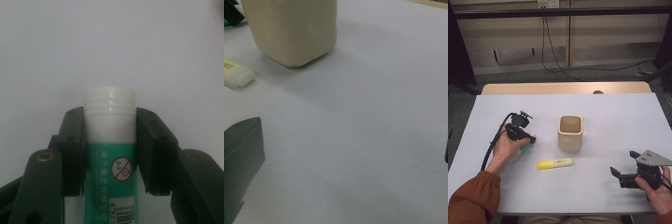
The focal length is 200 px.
Prompt: distance from camera to the green-and-white glue stick at pixel 109,140? Tell me briefly.
Response: Close to 0.076 meters.

Prompt: Which sits closer to the camera, the point at 24,149 or the point at 12,183, in this frame? Tell me briefly.
Response: Going with the point at 12,183.

Prompt: how far away is the point at 109,207 from the camera in this shot
Tell me briefly.
Response: It's 0.072 meters away.

